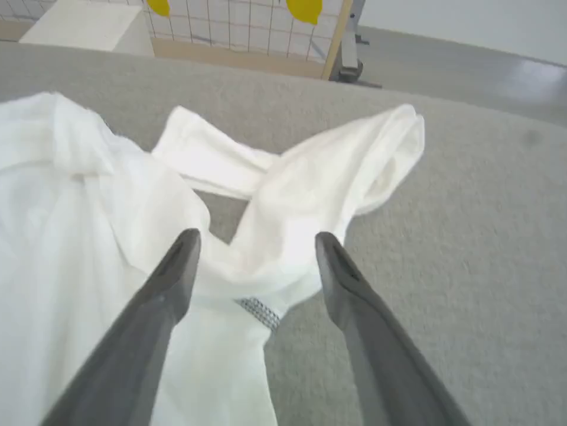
From the viewpoint of this photo, the twisted sleeve seen at <342, 160> is 166 mm away.
From where the picture was taken, the spot at <472, 390> is about 156 mm away.
The distance separating the twisted sleeve seen at <342, 160> and the spot at <472, 390> is roughly 135 mm.
Between the spot at <47, 47> and the spot at <215, 109>, the distance is 180 mm.
The distance from the camera to the spot at <47, 47> is 237 mm.
By my estimate, the spot at <554, 185> is 245 mm from the camera.
